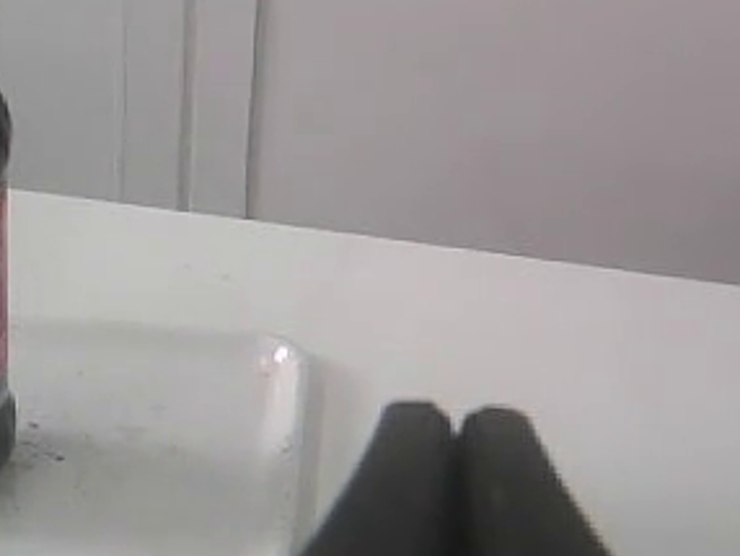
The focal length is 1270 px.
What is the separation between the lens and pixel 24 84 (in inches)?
49.18

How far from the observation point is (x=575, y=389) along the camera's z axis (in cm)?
63.2

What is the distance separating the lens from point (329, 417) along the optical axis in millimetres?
600

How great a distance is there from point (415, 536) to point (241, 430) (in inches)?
19.53

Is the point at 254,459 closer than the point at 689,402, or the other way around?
the point at 254,459

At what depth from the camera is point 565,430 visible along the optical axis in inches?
23.66

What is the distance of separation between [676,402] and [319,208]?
0.686m

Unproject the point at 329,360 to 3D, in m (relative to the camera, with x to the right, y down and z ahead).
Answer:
(-0.020, 0.041, 0.641)

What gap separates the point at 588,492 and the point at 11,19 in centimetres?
85.7

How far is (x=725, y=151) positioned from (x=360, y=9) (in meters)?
0.368

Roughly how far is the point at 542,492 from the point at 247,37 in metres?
1.133

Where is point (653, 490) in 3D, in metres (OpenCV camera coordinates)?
(0.125, 0.093, 0.566)

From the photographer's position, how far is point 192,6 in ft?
3.904

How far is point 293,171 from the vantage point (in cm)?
125.6

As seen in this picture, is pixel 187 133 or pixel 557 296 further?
pixel 187 133

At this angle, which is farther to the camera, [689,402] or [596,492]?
[689,402]

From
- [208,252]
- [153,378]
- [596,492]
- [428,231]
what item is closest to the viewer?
[596,492]

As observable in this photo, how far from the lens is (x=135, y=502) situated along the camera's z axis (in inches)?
21.10

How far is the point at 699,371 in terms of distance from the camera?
0.657m

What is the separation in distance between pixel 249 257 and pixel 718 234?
63.7 cm

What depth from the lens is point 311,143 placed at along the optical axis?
124.0 centimetres

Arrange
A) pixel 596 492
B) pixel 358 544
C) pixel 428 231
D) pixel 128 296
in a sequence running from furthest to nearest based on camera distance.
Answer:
pixel 428 231 > pixel 128 296 > pixel 596 492 > pixel 358 544

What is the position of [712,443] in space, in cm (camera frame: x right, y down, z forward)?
(16.1, 7.8, 60.1)
